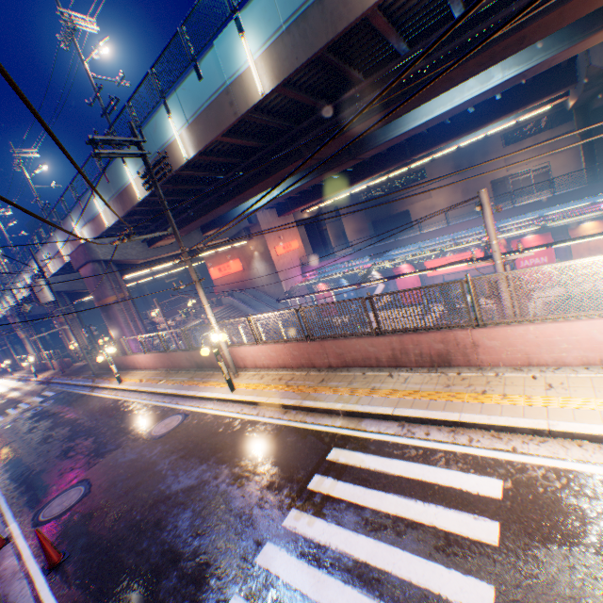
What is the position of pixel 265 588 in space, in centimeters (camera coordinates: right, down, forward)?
(-52, 414, 435)

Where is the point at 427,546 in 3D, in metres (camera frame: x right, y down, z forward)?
(1.73, 3.38, 4.15)

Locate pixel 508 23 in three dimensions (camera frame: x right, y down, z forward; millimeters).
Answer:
(1420, -1912, 2070)

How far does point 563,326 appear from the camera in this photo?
603 centimetres

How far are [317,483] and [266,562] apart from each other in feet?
5.05

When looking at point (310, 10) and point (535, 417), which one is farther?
point (310, 10)

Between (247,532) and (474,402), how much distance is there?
502 cm

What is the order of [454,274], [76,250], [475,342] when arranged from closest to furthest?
[475,342] → [76,250] → [454,274]

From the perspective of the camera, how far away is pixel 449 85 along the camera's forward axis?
11.3 m

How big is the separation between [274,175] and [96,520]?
14.8 metres

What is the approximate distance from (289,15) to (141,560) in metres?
14.0

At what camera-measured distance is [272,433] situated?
7.98 metres

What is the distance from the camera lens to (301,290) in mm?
38125

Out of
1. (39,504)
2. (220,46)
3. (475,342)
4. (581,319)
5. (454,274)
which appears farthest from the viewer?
(454,274)

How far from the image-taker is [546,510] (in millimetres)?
4078

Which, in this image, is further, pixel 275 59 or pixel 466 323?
pixel 275 59

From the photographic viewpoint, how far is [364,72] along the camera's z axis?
11508 mm

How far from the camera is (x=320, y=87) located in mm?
11562

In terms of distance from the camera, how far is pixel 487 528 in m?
4.11

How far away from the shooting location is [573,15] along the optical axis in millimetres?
9086

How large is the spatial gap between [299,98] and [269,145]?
397 centimetres

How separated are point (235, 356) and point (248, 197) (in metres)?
10.4

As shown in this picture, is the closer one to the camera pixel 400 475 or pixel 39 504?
pixel 400 475
